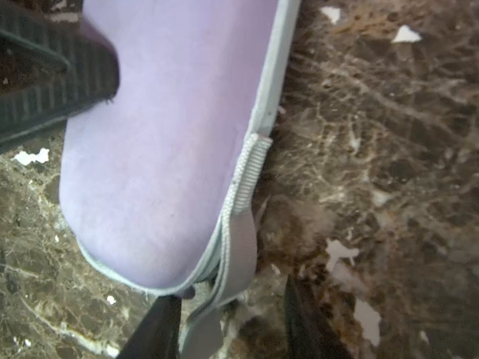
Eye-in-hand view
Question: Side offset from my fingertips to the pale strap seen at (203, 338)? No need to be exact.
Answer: left by 1cm

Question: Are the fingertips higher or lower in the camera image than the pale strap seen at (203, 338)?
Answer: higher

